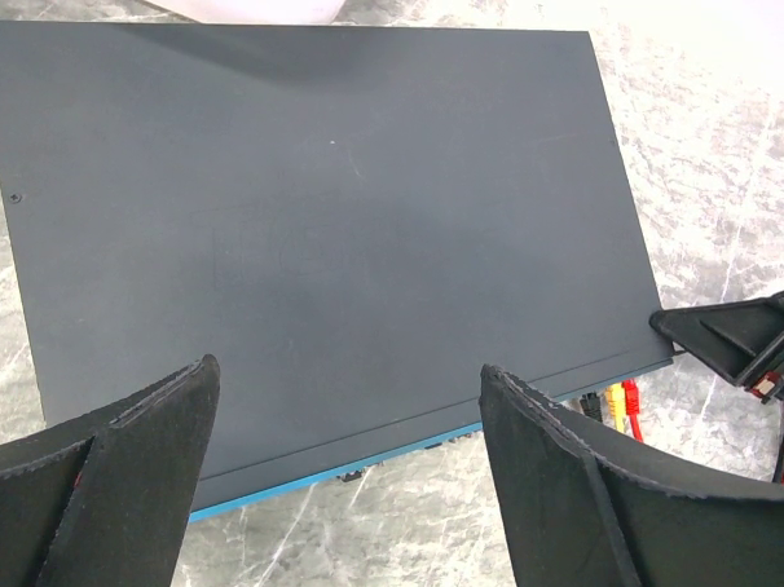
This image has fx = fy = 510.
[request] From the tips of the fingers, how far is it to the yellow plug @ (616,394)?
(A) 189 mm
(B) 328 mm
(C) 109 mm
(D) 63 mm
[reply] B
